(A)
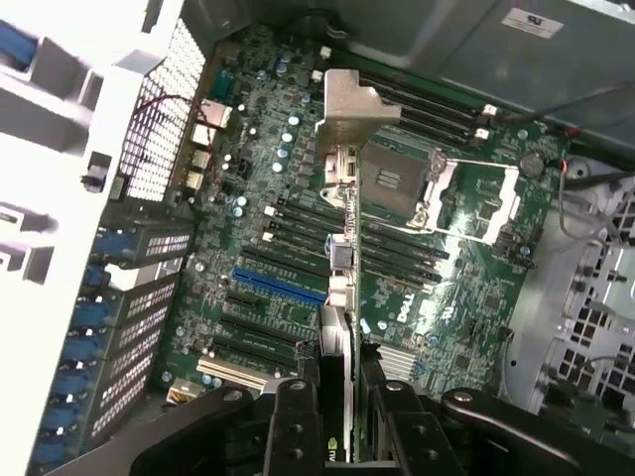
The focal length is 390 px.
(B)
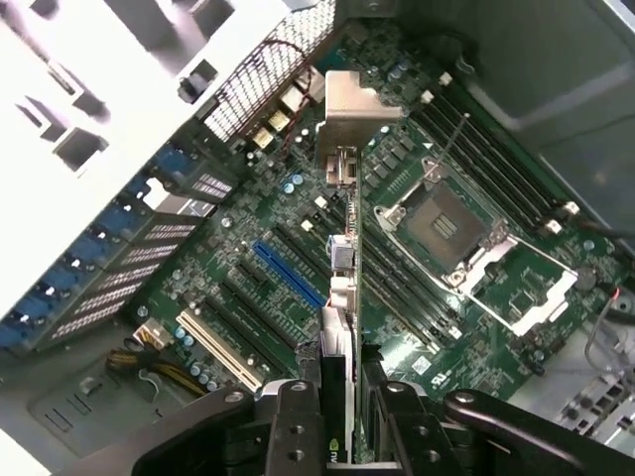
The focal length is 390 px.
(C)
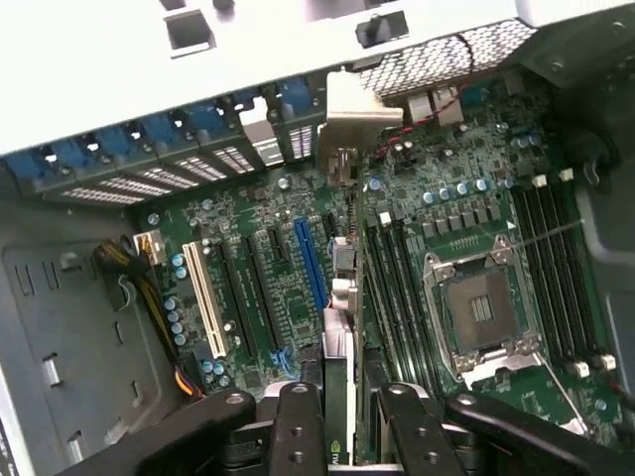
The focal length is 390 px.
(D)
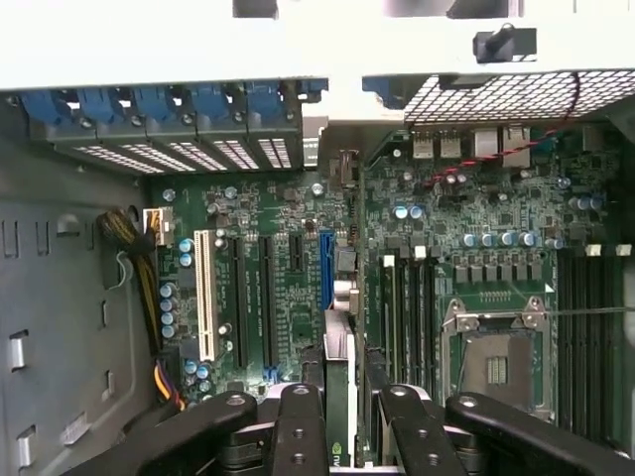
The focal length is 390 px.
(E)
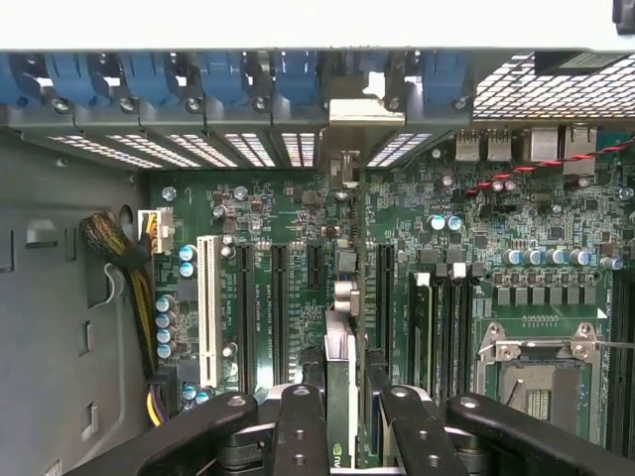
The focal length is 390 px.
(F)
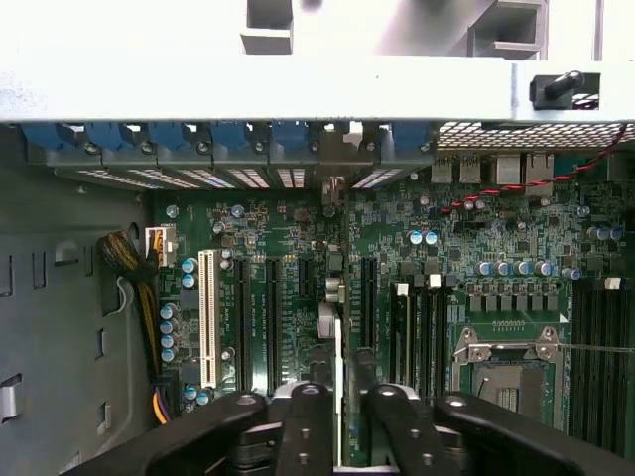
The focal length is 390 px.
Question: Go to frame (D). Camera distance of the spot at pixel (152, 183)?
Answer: 26.2cm

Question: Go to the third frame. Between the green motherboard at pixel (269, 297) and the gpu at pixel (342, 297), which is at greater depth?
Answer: The green motherboard

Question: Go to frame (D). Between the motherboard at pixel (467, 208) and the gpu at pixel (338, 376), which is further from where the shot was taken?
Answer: The motherboard

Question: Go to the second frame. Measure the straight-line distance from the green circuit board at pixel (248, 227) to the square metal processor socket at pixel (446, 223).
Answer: 16.1cm

